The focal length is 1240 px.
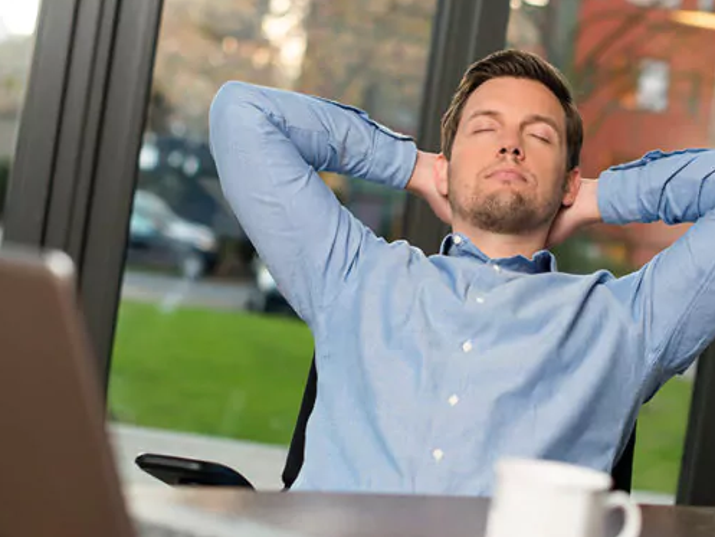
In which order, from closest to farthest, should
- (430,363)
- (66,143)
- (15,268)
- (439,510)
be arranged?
(15,268)
(439,510)
(430,363)
(66,143)

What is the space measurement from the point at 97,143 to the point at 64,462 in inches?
80.2

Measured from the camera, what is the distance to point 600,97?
3.14 meters

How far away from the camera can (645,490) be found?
10.6 ft

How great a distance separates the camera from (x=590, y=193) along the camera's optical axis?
2.33m

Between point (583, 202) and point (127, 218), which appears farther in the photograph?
point (127, 218)

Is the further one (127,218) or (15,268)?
(127,218)

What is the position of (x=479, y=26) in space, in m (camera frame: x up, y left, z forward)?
(0.58, -0.29, 2.94)

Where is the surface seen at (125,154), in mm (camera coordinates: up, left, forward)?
(251, 511, 2746)

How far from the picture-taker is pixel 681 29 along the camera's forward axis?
3.19 metres

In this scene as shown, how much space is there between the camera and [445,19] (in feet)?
9.75

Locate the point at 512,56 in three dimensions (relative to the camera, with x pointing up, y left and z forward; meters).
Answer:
(0.40, -0.29, 2.33)

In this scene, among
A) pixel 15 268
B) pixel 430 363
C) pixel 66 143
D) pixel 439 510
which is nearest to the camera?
pixel 15 268

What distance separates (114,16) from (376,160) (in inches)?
29.5

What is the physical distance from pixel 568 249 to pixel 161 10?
1.16 metres

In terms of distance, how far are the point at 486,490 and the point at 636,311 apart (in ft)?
1.43

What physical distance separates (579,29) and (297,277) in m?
1.32

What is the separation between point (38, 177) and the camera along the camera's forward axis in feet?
8.89

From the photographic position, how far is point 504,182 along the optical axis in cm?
218

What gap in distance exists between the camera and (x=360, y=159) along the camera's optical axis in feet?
7.84

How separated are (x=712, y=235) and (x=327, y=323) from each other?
674 millimetres

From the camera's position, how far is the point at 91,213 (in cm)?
275

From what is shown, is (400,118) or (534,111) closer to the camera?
(534,111)
